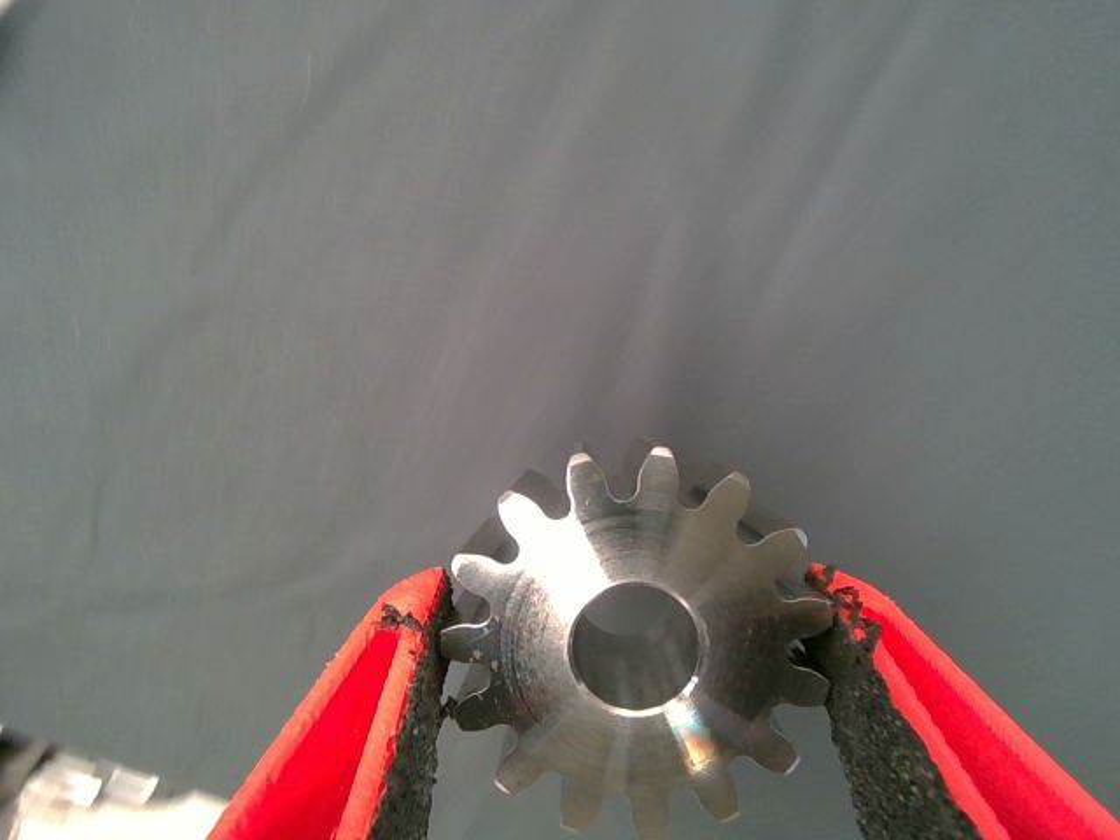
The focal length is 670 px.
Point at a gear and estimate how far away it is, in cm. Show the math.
Position in the image: (643, 707)
Endpoints: (443, 632), (791, 650)
Span in the image = sqrt((791 - 443)**2 + (650 - 632)**2) = 348 px
True span ~ 4.3 cm
Depth = focal length * true span / span in the image = 670 * 4.3 / 348 = 8.3 cm
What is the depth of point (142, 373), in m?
0.22
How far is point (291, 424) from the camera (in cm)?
22.4
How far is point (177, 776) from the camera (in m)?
0.25
